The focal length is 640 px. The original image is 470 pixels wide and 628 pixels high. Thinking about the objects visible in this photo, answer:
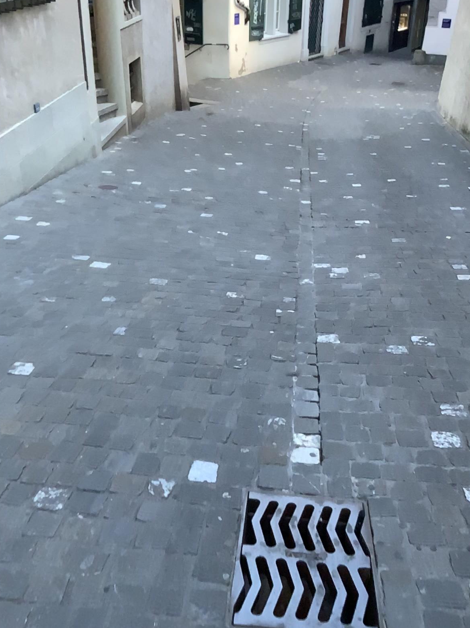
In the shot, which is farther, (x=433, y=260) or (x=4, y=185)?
(x=4, y=185)

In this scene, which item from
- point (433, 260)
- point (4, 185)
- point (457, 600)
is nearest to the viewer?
point (457, 600)

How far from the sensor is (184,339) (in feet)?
9.91

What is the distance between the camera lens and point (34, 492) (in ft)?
6.40

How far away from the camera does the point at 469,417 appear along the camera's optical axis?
7.93 ft

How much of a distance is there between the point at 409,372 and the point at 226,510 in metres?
1.19

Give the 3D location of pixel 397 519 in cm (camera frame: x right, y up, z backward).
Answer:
(49, -61, -192)

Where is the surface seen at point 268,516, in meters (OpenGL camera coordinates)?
(0.10, -0.63, -2.00)

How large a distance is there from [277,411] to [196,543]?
0.77 m

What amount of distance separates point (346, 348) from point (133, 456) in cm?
126

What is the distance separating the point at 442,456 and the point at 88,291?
6.89 feet

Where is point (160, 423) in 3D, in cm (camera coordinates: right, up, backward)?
(-27, -40, -234)

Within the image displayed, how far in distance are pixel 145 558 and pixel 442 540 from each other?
84cm

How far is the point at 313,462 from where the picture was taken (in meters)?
2.18

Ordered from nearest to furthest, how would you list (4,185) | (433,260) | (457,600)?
(457,600)
(433,260)
(4,185)

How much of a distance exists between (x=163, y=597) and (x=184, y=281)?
7.58 feet

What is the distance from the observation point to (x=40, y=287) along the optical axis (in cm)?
352

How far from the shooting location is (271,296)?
3.61 metres

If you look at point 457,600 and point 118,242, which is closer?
point 457,600

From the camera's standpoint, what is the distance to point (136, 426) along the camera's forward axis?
232cm

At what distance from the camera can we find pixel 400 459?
2185mm

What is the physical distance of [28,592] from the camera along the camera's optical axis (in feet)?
5.28
